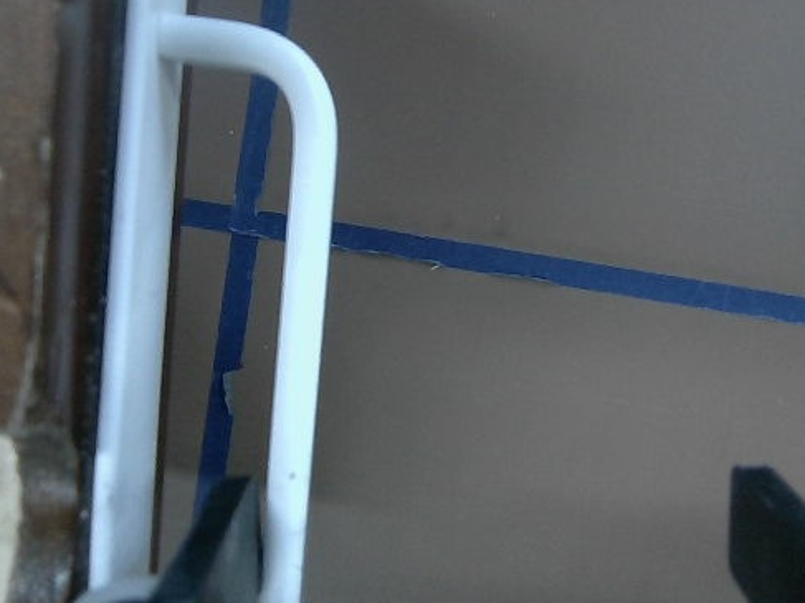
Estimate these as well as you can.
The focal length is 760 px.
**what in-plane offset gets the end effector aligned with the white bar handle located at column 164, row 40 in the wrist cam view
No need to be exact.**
left: 56 millimetres; up: 89 millimetres

